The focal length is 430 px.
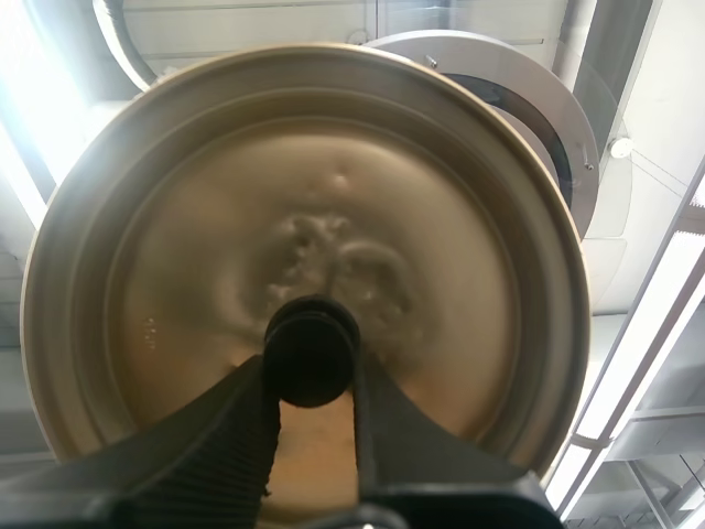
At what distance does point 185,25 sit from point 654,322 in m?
1.762

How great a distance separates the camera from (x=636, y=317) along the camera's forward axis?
1.368 metres

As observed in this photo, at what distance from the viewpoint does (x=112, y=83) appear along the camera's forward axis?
4.706 ft

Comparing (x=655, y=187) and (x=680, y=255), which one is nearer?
(x=680, y=255)

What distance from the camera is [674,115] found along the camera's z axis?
1.485m

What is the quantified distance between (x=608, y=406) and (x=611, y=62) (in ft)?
4.090

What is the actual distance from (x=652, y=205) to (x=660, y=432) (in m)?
1.222

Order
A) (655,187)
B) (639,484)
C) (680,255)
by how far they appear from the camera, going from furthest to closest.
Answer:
(639,484), (655,187), (680,255)

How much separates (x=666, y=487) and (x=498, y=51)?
12.592ft

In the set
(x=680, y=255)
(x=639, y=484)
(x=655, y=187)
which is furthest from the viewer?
(x=639, y=484)

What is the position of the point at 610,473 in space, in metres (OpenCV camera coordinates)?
(1.903, 1.597, 3.221)

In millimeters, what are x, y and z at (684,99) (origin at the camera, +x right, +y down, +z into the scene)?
(1113, -562, 1456)

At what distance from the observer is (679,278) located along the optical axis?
49.52 inches

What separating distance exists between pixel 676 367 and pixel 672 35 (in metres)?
1.356

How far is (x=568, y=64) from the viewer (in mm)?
1356

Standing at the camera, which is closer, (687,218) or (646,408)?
(687,218)

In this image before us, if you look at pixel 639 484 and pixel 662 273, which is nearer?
pixel 662 273

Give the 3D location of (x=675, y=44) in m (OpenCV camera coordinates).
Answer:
(1.004, -0.697, 1.352)

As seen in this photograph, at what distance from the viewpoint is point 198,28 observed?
1.331 meters

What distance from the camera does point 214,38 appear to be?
1.348 m

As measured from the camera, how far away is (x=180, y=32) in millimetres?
1341

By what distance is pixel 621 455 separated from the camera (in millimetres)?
2242

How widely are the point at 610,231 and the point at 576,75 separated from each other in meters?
0.517
